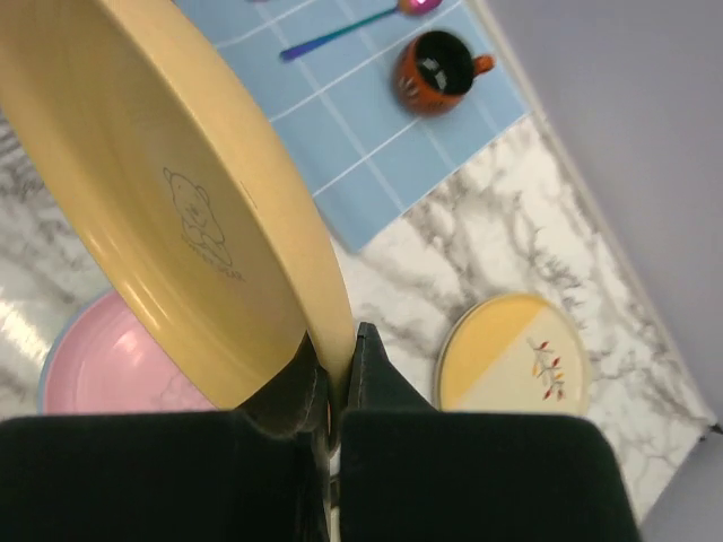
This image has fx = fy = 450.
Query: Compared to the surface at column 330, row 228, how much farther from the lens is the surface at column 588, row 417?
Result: That's about 11 cm.
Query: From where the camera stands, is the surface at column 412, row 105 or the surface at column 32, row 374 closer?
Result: The surface at column 32, row 374 is closest.
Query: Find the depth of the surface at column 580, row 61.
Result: About 50 cm from the camera.
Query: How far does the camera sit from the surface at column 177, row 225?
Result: About 19 cm from the camera.
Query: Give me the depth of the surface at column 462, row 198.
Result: It's about 52 cm away.
